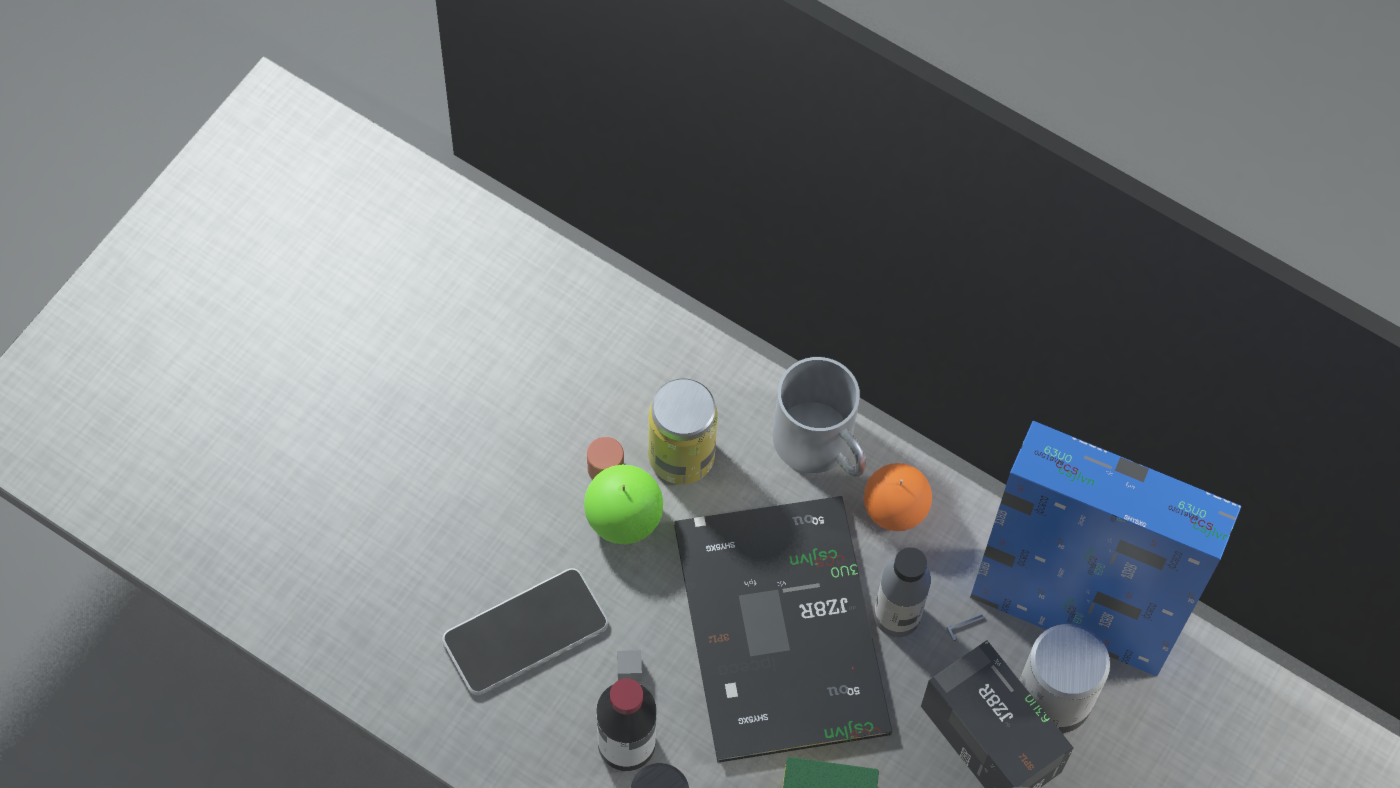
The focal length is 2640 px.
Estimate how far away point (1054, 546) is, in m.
2.40
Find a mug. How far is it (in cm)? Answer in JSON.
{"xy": [818, 417], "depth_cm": 266.2}
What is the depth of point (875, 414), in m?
3.37
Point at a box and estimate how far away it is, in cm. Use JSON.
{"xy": [1101, 547], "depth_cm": 236.2}
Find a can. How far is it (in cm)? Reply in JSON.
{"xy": [1066, 673], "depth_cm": 243.8}
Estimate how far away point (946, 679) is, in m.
2.47
